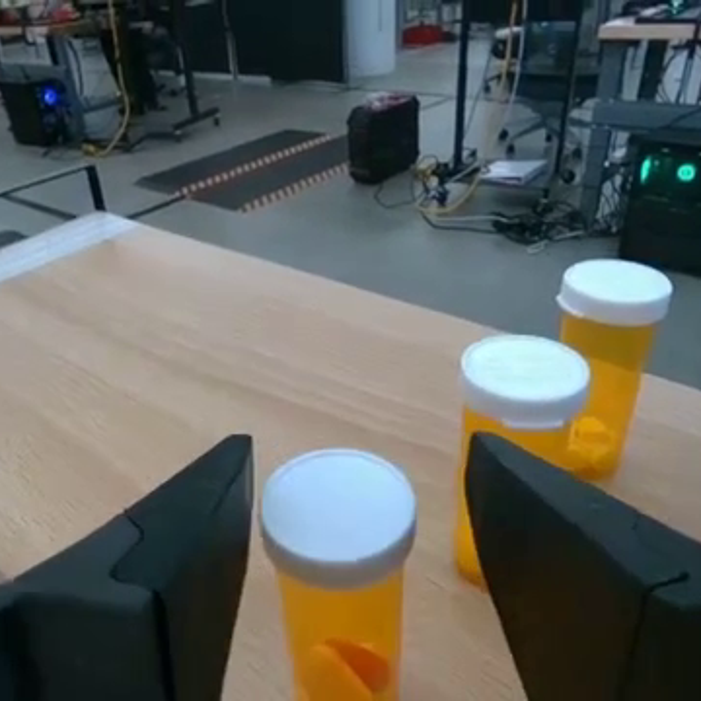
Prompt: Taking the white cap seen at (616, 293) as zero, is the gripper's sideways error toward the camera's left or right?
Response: left

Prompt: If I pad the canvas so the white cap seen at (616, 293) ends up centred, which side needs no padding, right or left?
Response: left

